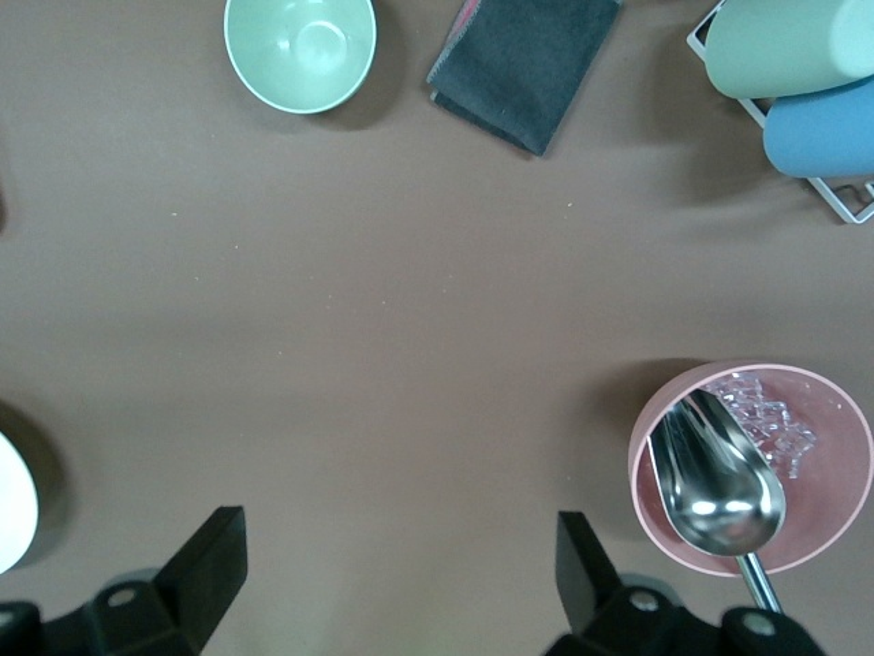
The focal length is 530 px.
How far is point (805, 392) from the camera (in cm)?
45.7
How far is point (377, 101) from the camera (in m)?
0.466
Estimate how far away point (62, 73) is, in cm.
47.3
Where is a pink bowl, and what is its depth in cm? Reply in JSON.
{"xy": [807, 521], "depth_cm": 47.6}
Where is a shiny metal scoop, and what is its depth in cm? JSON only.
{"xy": [719, 484], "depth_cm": 45.4}
